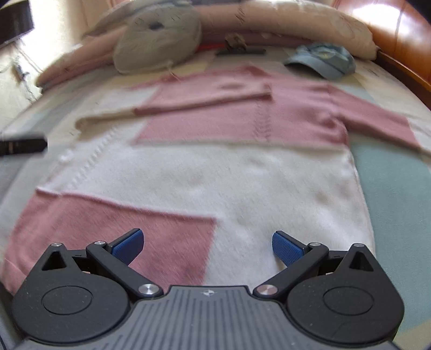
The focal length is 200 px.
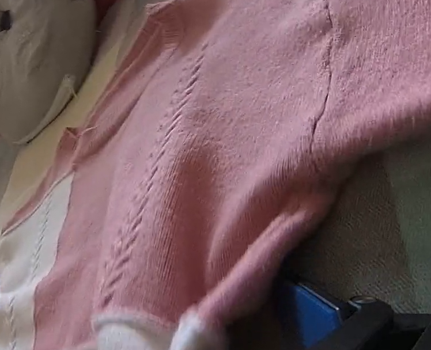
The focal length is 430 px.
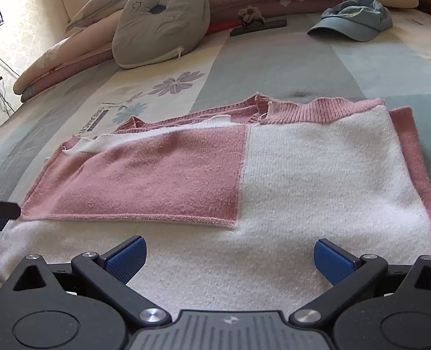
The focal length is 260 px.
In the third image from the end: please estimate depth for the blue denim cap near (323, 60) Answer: 37.3 cm
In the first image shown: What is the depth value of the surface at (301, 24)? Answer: 49.4 cm
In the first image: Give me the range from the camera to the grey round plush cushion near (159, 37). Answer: 49.2 cm
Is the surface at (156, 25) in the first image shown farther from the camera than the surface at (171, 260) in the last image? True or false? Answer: true
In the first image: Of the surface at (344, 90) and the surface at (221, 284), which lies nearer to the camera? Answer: the surface at (221, 284)
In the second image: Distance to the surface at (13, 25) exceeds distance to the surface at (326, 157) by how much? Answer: 43.7 cm
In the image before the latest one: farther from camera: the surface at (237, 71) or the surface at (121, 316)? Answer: the surface at (237, 71)
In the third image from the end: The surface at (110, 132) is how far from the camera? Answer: 29.6 cm
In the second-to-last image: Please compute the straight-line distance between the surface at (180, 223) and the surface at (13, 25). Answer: 54.8 cm
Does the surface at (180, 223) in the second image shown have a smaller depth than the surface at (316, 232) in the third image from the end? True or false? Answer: false
